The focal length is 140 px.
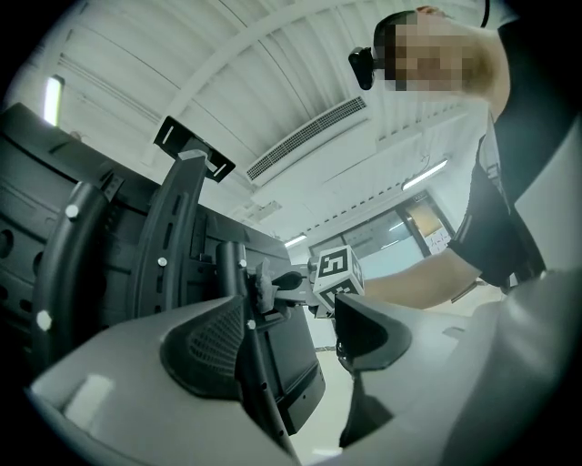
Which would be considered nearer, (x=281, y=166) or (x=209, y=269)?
(x=209, y=269)

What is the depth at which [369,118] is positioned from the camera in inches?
40.63

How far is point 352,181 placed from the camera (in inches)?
92.09

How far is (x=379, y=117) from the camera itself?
1.29 meters

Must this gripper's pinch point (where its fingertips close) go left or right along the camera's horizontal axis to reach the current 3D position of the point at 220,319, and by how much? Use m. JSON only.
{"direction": "left", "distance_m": 0.043}

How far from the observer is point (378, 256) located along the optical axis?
298.9cm

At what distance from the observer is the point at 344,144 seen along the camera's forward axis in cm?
125.3

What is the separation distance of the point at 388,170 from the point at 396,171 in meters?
0.26

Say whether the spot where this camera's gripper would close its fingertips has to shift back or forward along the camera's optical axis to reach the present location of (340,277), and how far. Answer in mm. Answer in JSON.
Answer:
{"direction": "forward", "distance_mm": 75}

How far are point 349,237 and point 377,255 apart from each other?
33.92 inches

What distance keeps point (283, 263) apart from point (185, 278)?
0.46 metres

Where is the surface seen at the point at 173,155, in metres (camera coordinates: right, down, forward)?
(-0.365, -0.237, 0.325)

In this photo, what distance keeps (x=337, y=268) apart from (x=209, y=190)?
6.640 ft

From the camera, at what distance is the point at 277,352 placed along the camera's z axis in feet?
1.04

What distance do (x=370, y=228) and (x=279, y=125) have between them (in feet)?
10.60

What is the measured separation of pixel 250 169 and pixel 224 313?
1.54 m

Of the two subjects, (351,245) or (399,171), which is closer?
(399,171)

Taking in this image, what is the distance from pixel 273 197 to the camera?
1.76 m

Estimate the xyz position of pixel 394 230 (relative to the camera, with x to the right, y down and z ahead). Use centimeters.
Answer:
(265.0, 1.0, 299.7)

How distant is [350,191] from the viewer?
8.557 ft

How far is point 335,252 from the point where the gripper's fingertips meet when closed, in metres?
0.15

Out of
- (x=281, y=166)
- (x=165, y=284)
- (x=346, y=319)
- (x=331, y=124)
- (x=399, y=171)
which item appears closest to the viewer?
(x=346, y=319)

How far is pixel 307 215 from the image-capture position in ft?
9.83

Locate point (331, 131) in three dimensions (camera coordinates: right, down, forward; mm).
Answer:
(402, -946, 1123)

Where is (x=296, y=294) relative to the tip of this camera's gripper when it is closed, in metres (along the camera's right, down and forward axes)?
(0.004, 0.064, 0.129)

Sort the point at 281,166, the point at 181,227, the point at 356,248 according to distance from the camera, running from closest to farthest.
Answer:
the point at 181,227 < the point at 281,166 < the point at 356,248

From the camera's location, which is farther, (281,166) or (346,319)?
(281,166)
